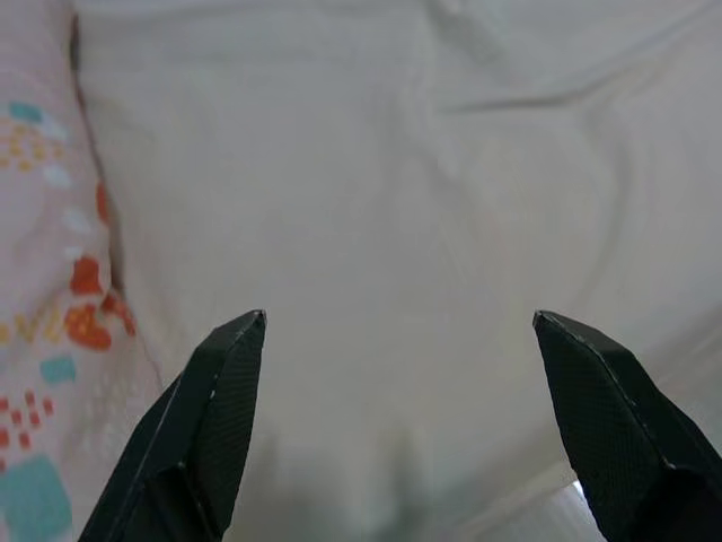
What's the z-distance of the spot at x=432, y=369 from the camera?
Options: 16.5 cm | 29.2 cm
29.2 cm
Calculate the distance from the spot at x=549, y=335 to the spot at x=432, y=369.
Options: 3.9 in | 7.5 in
7.5 in
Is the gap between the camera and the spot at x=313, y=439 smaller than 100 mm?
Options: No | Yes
No
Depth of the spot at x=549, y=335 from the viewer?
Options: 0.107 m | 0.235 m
0.107 m
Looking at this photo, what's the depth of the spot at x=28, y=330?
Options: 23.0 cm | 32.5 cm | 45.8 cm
23.0 cm
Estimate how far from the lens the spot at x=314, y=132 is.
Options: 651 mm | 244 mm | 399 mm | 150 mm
399 mm
